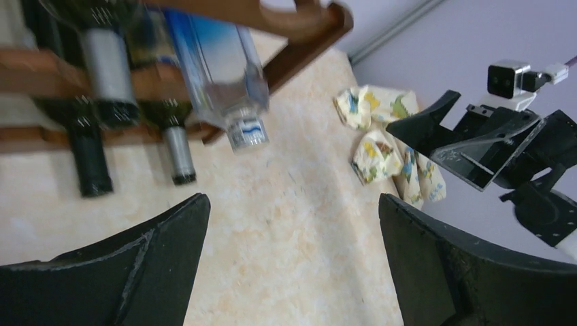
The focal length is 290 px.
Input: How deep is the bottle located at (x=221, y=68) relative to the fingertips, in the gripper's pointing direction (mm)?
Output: 144 millimeters forward.
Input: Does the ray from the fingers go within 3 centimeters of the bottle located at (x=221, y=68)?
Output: no
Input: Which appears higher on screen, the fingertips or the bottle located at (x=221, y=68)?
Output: The bottle located at (x=221, y=68).
